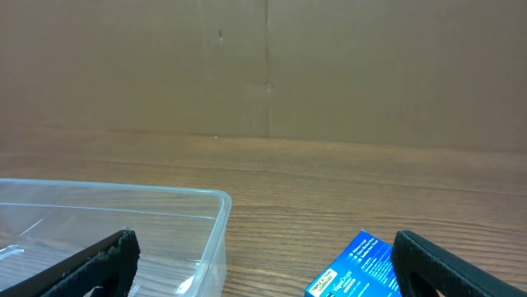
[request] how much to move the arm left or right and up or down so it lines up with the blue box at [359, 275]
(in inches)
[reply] 3.8 inches right; 6.0 inches down.
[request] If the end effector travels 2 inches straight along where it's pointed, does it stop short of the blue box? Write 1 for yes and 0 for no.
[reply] 1
